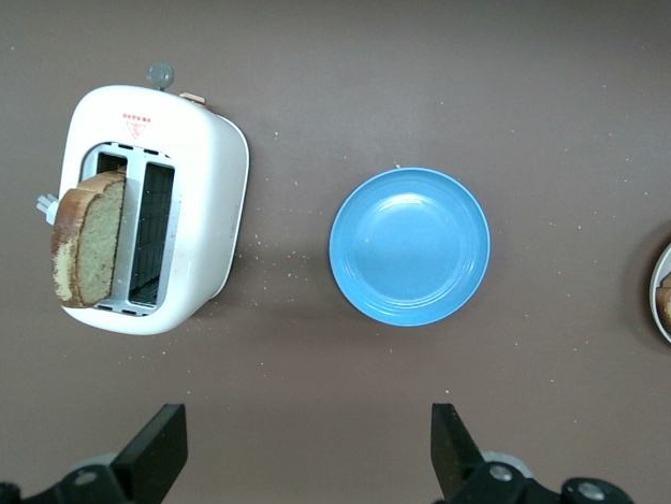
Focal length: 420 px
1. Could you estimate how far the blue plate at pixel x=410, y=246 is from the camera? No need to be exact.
Estimated at 53cm.
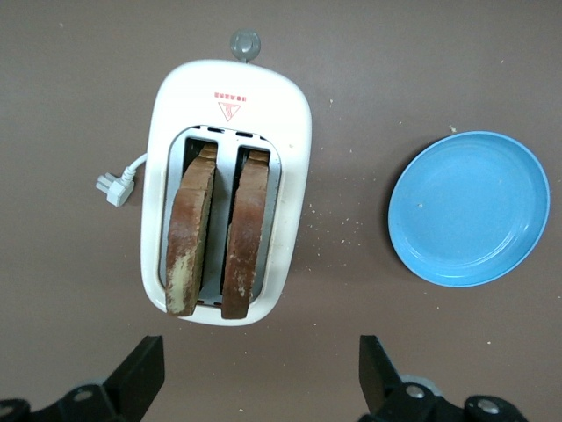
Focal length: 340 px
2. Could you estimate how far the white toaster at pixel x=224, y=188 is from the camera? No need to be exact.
Estimated at 27cm.
